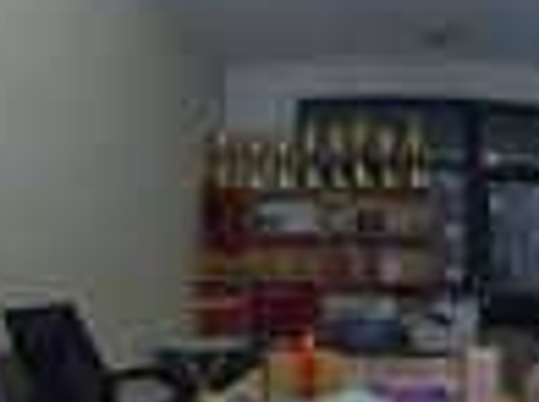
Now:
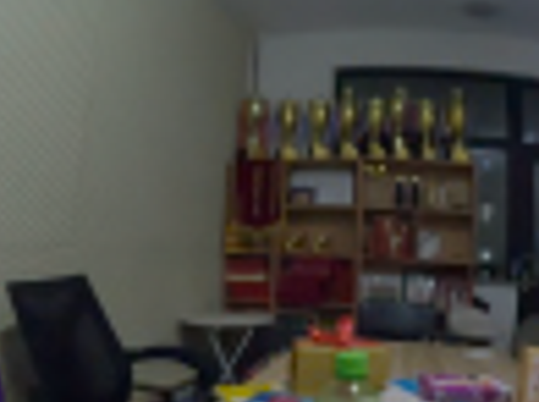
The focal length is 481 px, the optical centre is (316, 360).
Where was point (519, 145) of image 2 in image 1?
[476, 166]
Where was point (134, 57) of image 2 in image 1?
[110, 96]
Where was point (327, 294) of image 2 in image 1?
[295, 317]
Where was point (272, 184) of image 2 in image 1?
[240, 214]
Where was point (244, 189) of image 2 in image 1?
[214, 220]
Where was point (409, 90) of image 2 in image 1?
[369, 118]
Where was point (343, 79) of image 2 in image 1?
[305, 110]
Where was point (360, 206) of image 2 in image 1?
[324, 232]
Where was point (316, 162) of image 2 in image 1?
[281, 191]
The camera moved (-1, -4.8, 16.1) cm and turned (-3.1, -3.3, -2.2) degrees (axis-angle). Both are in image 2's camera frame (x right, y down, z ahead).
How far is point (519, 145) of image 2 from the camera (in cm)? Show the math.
In image 1: (476, 166)
Lens distortion: too large to triangulate
Depth ≈ 324.3 cm
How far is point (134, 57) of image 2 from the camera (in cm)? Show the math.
In image 1: (110, 96)
Lens distortion: too large to triangulate
Depth ≈ 197.5 cm
